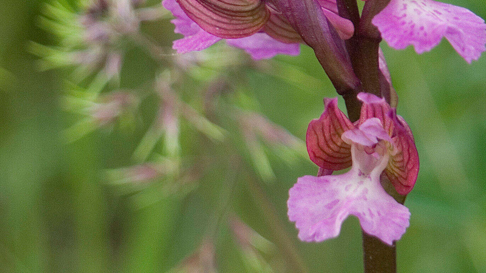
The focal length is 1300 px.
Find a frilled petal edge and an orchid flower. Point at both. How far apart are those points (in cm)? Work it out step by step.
Frilled petal edge: pixel (343, 203), depth ≈ 14.7 cm
Orchid flower: pixel (242, 3), depth ≈ 15.4 cm
Offset across the image ≈ 2.5 cm
Depth offset = 15.4 - 14.7 = 0.7 cm
Total distance = √(offset across the image² + depth offset²) = √(2.5² + 0.7²) = 2.6 cm
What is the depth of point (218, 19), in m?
0.153
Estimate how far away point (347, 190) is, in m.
0.149
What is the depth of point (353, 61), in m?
0.154
